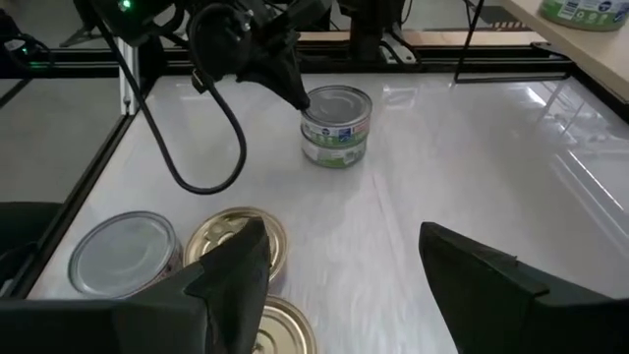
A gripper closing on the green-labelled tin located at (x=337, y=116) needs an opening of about 78 millimeters.
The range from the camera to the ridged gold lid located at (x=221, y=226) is 282 millimeters.
